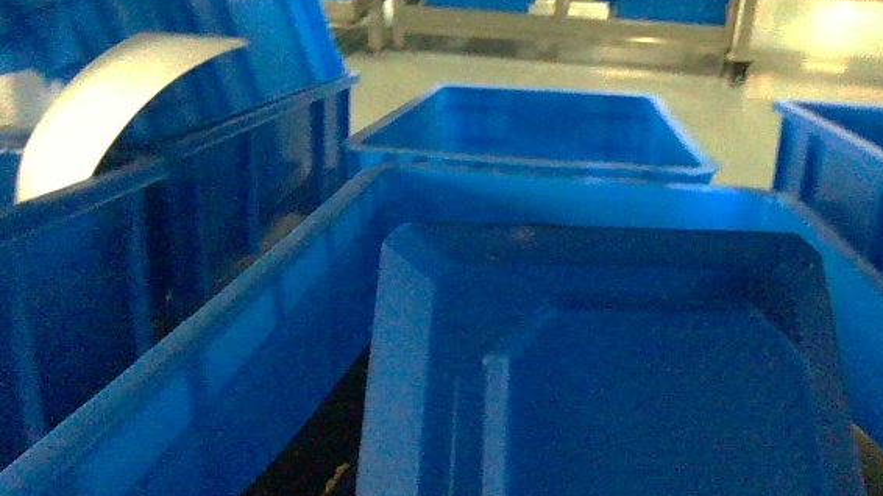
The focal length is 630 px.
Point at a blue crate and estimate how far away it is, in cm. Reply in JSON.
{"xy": [524, 120], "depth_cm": 92.0}
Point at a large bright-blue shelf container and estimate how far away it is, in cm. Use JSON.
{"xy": [144, 465], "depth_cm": 21.1}
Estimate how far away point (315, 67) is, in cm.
80.4
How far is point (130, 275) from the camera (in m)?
0.457
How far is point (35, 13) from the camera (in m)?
0.511
